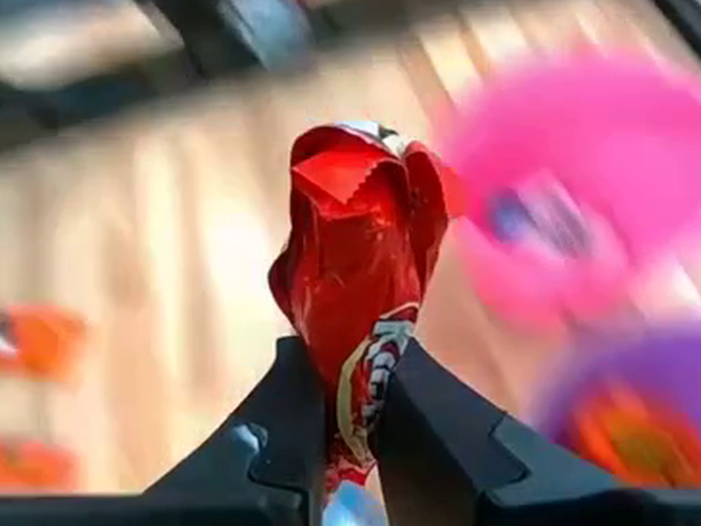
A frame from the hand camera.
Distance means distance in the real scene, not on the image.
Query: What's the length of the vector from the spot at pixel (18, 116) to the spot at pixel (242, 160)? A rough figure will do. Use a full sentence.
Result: The spot at pixel (18, 116) and the spot at pixel (242, 160) are 24 centimeters apart.
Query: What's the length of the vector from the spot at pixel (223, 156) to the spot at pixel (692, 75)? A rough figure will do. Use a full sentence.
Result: The spot at pixel (223, 156) and the spot at pixel (692, 75) are 37 centimeters apart.
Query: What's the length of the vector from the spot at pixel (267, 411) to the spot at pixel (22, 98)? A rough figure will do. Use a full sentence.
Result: The spot at pixel (267, 411) and the spot at pixel (22, 98) are 53 centimeters apart.
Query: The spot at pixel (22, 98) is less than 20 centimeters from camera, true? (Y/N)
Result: N.
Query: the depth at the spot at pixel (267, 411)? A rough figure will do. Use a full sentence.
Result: The range from the camera to the spot at pixel (267, 411) is 7 centimeters.
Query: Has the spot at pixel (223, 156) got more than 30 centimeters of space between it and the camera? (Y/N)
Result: Y.
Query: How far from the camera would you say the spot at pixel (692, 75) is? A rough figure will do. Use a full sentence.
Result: From the lens, the spot at pixel (692, 75) is about 49 centimeters away.
